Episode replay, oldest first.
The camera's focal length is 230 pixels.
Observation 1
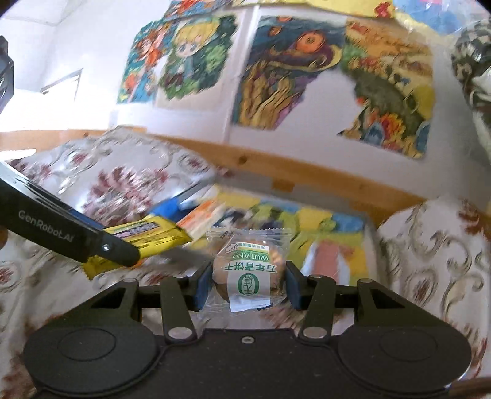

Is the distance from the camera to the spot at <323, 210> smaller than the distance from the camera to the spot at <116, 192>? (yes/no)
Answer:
No.
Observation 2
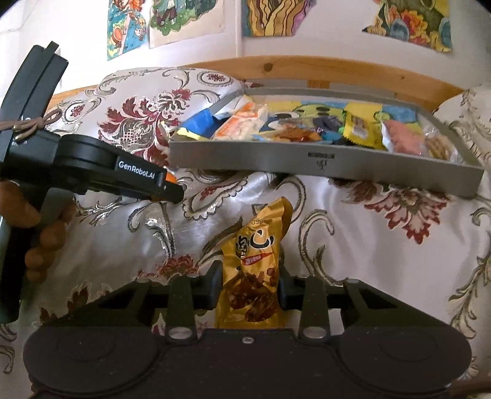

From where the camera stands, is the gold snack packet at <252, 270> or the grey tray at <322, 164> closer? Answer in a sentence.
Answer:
Looking at the gold snack packet at <252, 270> and the grey tray at <322, 164>, the camera sits closer to the gold snack packet.
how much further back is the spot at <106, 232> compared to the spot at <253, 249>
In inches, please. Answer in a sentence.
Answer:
Relative to the spot at <253, 249>, the spot at <106, 232> is further back by 2.8 inches.
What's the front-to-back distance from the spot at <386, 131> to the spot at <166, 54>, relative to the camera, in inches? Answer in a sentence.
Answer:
The spot at <166, 54> is more remote from the camera than the spot at <386, 131> by 13.6 inches.
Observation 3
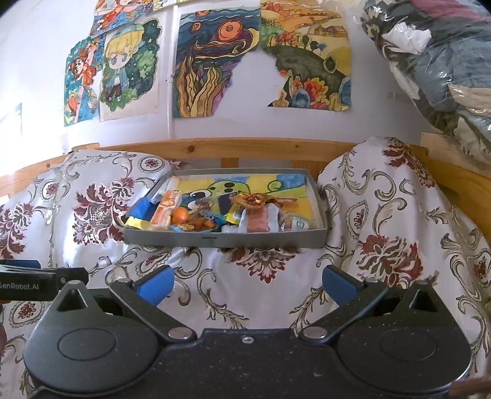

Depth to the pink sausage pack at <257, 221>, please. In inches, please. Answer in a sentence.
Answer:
The photo places the pink sausage pack at <257, 221> at a depth of 14.6 inches.
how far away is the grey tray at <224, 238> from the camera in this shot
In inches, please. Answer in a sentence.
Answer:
The camera sees the grey tray at <224, 238> at a depth of 14.0 inches.
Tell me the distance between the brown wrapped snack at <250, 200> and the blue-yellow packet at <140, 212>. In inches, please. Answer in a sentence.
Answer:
A straight line from the brown wrapped snack at <250, 200> to the blue-yellow packet at <140, 212> would be 8.8 inches long.
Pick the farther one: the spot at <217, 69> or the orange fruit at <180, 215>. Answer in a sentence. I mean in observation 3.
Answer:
In terms of distance to the camera, between the spot at <217, 69> and the orange fruit at <180, 215> the larger belongs to the spot at <217, 69>.
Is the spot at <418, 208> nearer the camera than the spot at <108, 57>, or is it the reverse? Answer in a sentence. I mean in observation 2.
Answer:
In the depth comparison of the spot at <418, 208> and the spot at <108, 57>, the closer one is the spot at <418, 208>.
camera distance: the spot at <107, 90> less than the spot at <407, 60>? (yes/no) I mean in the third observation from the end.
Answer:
No.
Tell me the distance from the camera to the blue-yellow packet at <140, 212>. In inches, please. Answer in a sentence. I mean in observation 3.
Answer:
The blue-yellow packet at <140, 212> sits 16.8 inches from the camera.
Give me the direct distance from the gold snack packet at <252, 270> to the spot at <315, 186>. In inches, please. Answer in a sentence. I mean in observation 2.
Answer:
The straight-line distance between the gold snack packet at <252, 270> and the spot at <315, 186> is 4.5 inches.
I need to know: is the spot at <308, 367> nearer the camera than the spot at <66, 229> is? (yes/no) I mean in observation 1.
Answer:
Yes.
